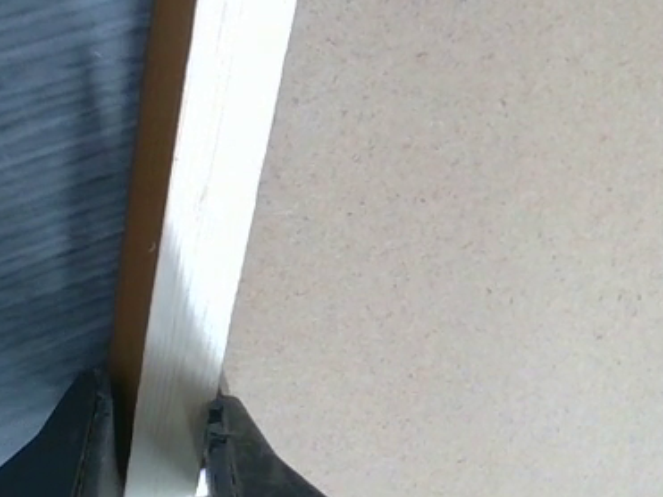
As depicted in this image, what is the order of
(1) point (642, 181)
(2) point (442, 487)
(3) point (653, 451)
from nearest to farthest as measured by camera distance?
1. (1) point (642, 181)
2. (2) point (442, 487)
3. (3) point (653, 451)

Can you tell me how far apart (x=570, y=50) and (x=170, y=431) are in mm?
106

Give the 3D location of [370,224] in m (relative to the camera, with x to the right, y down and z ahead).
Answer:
(0.007, -0.004, 0.155)

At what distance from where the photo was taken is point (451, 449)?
0.645 feet

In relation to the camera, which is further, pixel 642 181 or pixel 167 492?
pixel 642 181

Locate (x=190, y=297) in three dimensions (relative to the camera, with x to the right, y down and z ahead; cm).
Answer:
(-2.6, 0.9, 13.9)

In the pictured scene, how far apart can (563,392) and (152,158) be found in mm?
126

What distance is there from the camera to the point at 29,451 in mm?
98

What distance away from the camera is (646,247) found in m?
0.192

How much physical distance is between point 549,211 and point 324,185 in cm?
5.4

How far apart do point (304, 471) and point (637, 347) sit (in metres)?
0.089

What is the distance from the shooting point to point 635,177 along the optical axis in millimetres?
180

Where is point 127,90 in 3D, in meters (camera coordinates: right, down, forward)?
(-0.033, -0.026, 0.124)

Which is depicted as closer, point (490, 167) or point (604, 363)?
point (490, 167)

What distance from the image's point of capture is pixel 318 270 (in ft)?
0.508

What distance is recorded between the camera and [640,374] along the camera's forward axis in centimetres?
21.2

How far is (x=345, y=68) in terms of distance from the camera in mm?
139

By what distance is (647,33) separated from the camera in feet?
0.542

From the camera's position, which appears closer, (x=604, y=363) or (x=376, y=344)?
(x=376, y=344)

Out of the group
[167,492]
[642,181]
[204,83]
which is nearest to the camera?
[204,83]

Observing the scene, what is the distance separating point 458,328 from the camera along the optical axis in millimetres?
178

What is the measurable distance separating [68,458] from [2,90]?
0.058 metres

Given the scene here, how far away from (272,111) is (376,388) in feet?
0.241
